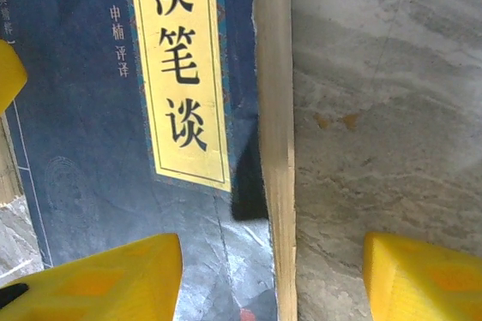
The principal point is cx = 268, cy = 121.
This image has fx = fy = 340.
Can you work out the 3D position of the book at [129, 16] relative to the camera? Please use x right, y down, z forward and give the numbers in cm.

(-4.0, -3.0, 9.5)

